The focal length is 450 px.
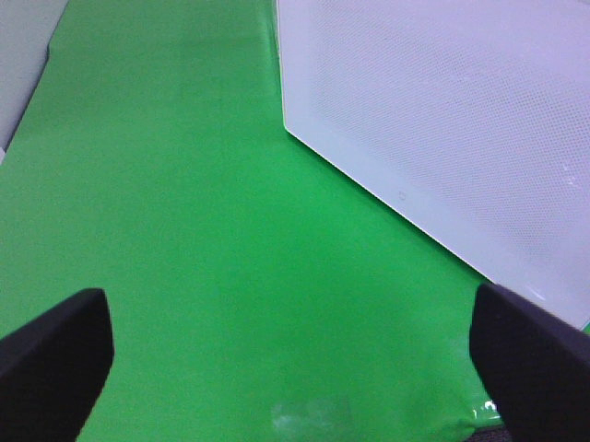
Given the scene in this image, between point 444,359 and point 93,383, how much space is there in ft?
1.058

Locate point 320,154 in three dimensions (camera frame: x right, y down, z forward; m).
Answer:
(0.030, -0.053, 0.511)

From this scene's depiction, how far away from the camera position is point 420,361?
0.371 m

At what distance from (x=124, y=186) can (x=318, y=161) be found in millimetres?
219

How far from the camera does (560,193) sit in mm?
297

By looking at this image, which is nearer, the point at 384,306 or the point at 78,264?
the point at 384,306

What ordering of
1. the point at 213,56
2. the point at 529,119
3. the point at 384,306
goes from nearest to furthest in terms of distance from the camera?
the point at 529,119, the point at 384,306, the point at 213,56

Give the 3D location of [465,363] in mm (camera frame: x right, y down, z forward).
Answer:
(138, 131, 369)

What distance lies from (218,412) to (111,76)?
1.610 ft

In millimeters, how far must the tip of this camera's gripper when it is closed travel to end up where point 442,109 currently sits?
262

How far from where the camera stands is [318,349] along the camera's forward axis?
0.381 m

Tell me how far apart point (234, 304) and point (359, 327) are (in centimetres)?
11.2

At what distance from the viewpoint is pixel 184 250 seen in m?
0.451

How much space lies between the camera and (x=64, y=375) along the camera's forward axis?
0.097 meters

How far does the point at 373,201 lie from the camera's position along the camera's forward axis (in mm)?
481

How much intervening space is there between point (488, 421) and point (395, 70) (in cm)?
27.2

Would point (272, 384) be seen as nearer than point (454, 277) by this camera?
Yes

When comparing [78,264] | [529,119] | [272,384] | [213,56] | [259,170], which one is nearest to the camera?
[529,119]

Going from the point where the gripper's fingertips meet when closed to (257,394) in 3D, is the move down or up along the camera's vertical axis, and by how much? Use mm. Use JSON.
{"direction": "down", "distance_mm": 121}

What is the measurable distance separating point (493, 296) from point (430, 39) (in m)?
0.247

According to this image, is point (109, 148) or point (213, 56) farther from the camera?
point (213, 56)

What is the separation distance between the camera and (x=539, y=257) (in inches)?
13.34

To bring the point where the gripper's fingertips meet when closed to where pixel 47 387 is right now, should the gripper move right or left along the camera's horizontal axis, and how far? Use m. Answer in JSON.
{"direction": "left", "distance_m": 0.049}

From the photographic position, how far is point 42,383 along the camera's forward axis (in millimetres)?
90

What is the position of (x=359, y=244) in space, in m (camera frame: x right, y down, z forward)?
(0.065, 0.043, 0.447)

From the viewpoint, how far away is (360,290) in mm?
414

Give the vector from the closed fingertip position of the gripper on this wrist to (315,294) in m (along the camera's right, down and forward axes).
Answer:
(0.020, 0.053, 0.293)
